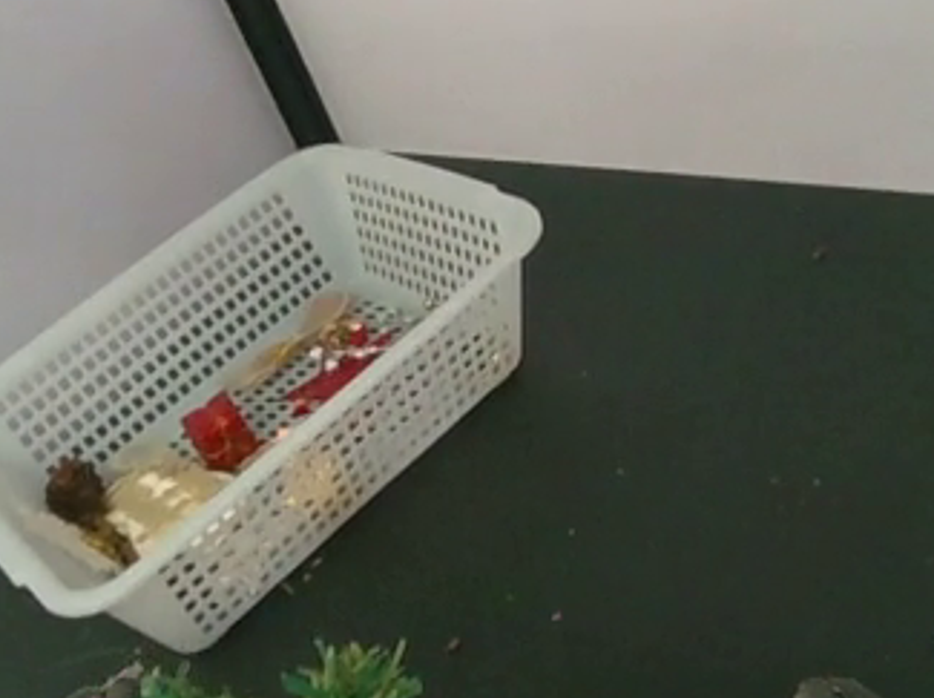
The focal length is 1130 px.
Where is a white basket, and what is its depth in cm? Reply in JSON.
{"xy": [426, 242], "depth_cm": 75.6}
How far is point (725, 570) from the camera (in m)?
0.552
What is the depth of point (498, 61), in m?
0.857
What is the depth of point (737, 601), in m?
0.537
